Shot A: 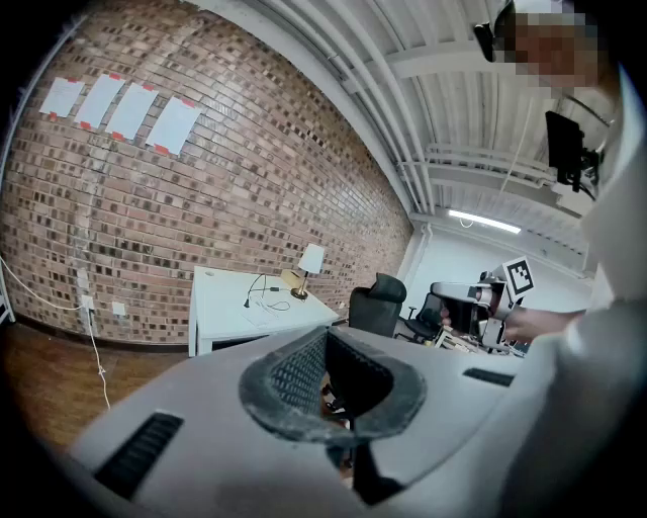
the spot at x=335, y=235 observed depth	1.61 m
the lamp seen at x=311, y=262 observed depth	0.99 m
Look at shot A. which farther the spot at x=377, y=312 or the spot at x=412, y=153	the spot at x=412, y=153
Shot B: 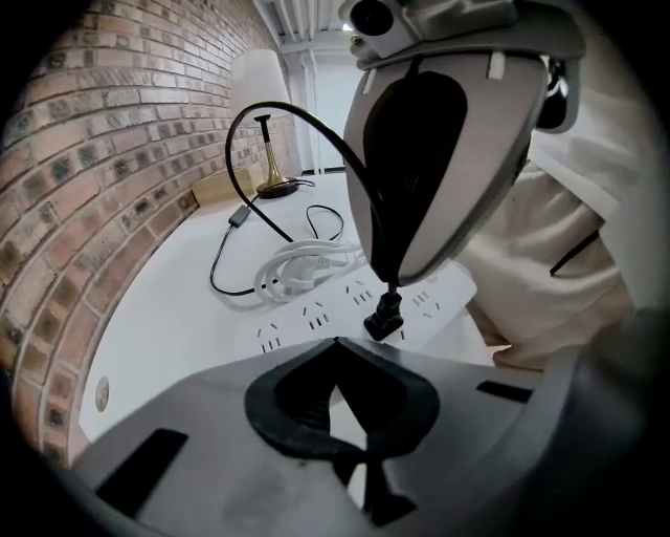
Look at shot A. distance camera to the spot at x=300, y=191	1.17 m
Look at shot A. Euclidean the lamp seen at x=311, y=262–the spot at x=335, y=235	0.69 m
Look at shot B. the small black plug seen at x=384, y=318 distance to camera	0.09 m
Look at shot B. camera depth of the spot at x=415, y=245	0.06 m
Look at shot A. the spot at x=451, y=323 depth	0.22 m
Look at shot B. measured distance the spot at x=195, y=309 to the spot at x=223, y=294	0.05 m
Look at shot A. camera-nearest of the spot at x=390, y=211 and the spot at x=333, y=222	the spot at x=333, y=222
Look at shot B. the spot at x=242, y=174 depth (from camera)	0.42 m
